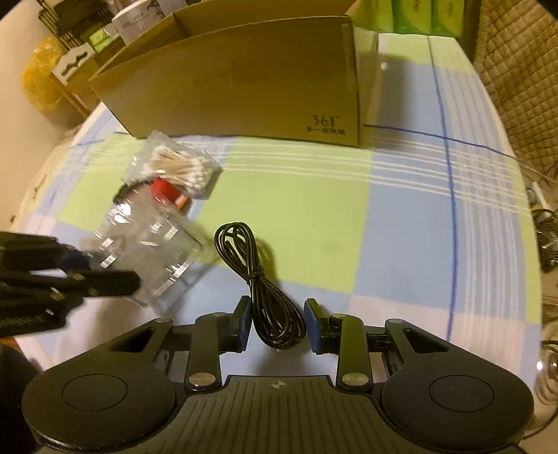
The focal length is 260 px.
Input: Please tell me the depth of the point at x=153, y=266 as seen from the camera. Answer in a sentence.
Output: The camera is 7.0 in from the point at x=153, y=266.
Input: Please tell me the depth of the point at x=191, y=300 as seen from the camera. Answer in a sentence.
Output: The camera is 7.8 in from the point at x=191, y=300.
Input: Please tell me the depth of the point at x=360, y=232 as seen from the camera. Answer in a sentence.
Output: The camera is 7.6 in from the point at x=360, y=232.
